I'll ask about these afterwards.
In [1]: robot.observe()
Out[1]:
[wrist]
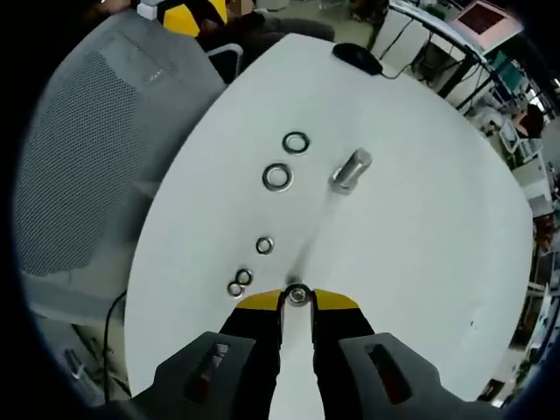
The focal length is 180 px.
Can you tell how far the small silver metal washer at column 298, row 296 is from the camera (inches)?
Maybe 4.7 in.
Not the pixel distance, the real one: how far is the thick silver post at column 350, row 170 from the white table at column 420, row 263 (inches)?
That's roughly 6.5 in.
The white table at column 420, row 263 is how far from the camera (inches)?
It's about 7.8 in away.
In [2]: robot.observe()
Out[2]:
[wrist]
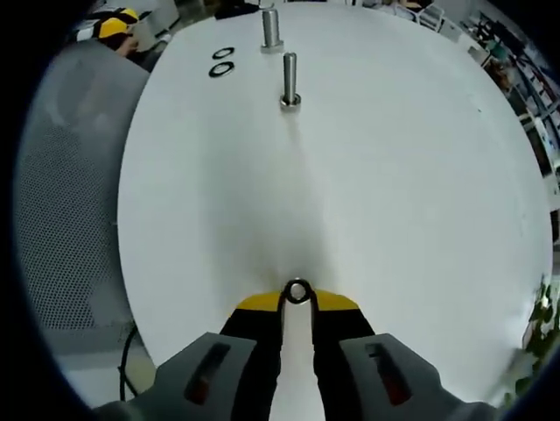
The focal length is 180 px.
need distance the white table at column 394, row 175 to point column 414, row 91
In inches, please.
Looks like 6.0 in.
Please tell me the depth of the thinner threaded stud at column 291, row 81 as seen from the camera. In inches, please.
Looks like 4.8 in.
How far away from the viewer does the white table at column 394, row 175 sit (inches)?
It's roughly 5.6 in from the lens.
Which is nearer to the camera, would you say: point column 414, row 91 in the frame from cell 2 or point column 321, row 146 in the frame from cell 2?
Point column 321, row 146 in the frame from cell 2 is closest.
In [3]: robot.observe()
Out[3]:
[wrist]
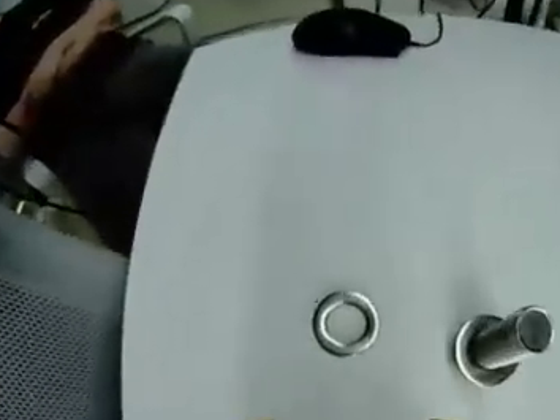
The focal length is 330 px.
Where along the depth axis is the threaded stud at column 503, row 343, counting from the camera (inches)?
It's 3.9 in away.
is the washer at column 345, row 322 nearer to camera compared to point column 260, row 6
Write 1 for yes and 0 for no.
1
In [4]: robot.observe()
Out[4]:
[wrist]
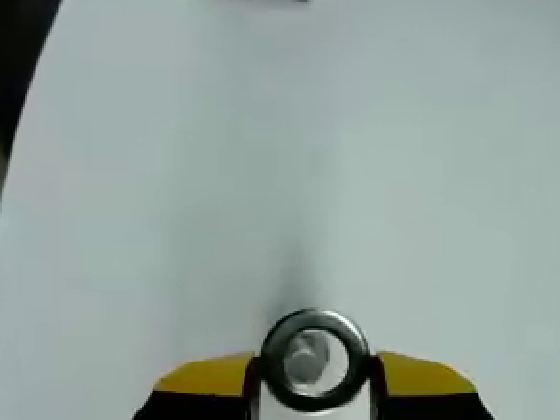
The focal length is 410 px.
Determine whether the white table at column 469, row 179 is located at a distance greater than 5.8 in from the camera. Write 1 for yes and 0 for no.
1
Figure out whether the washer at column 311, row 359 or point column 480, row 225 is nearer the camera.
Looks like the washer at column 311, row 359.
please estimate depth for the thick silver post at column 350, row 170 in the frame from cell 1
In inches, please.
6.7 in, roughly.
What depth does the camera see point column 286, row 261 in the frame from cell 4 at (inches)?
Estimated at 9.7 in.
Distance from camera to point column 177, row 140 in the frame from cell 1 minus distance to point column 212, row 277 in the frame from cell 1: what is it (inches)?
About 1.9 in further away.
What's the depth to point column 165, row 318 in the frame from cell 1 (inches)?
6.6 in from the camera.
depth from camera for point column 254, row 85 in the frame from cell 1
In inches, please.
9.8 in from the camera.
